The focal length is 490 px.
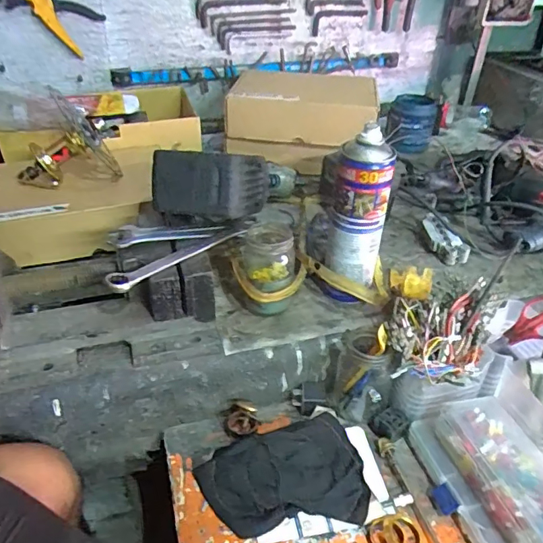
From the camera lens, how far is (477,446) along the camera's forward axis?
0.497 meters

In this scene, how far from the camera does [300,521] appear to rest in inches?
18.47

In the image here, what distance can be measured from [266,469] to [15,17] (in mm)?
862

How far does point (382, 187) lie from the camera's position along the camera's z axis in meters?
0.545

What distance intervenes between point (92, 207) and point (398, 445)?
0.501 metres

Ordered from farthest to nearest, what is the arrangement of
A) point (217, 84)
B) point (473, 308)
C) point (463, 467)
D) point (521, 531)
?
point (217, 84)
point (473, 308)
point (463, 467)
point (521, 531)

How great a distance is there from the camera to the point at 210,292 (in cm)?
54.5

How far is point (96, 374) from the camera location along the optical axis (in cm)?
52.0

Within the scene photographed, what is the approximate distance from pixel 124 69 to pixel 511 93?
0.867m

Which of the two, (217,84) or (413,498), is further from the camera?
(217,84)

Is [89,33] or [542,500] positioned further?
[89,33]

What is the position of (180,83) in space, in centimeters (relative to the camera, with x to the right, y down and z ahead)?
(-18.5, -38.3, 99.1)

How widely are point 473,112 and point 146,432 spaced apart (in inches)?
40.87

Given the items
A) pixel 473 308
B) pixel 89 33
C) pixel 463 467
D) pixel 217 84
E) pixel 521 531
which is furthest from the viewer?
pixel 217 84

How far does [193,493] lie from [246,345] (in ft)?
0.544

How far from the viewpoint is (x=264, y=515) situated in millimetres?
471

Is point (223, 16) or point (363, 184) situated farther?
point (223, 16)

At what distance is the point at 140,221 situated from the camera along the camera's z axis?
0.597 m

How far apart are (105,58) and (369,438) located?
2.776 ft

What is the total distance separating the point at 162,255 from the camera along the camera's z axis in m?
0.547

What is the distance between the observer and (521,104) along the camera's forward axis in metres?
1.099

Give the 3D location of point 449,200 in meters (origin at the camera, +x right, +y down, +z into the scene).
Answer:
(0.313, -0.125, 0.856)

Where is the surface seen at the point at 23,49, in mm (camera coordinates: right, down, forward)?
(-444, -398, 870)
